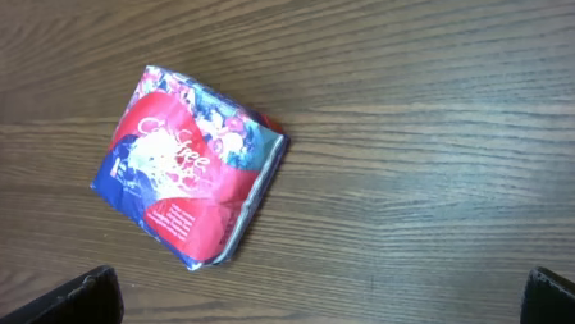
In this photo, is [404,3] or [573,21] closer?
[573,21]

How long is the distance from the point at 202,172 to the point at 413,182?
0.511 ft

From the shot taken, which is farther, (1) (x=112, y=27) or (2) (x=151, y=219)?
(1) (x=112, y=27)

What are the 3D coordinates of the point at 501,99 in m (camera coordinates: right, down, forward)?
(0.153, -0.045, 0.284)

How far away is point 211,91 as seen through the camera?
326mm

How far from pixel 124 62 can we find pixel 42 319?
1.356ft

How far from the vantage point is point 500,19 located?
0.950 ft

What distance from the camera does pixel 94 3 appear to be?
47.6cm

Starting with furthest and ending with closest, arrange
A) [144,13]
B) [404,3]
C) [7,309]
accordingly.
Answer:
1. [7,309]
2. [144,13]
3. [404,3]

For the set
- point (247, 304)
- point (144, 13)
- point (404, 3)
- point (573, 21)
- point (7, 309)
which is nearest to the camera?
point (573, 21)

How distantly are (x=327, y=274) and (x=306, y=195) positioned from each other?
6.4cm

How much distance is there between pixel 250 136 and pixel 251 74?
91 mm

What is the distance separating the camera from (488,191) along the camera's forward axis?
28.2cm

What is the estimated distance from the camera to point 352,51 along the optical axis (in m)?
0.34

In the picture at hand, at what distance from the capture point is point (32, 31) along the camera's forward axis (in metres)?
0.52

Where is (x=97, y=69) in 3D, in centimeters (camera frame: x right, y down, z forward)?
(-20.4, -10.0, 45.9)

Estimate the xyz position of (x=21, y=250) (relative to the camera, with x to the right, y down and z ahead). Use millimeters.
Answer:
(-287, 95, 475)

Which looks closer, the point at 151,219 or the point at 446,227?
the point at 446,227

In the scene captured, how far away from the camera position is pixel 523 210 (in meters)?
0.27

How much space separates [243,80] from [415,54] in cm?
15.4

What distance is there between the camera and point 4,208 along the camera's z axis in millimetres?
495

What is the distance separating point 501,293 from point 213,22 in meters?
0.34

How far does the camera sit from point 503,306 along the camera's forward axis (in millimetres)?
271
